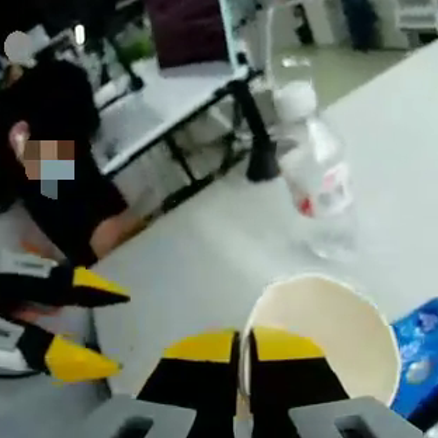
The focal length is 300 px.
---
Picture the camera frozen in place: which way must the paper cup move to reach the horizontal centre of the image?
Left.
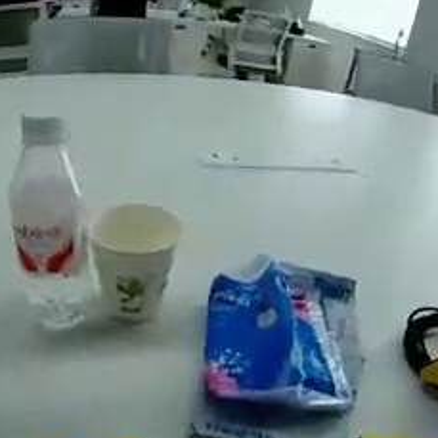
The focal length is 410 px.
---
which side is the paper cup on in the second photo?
Left.
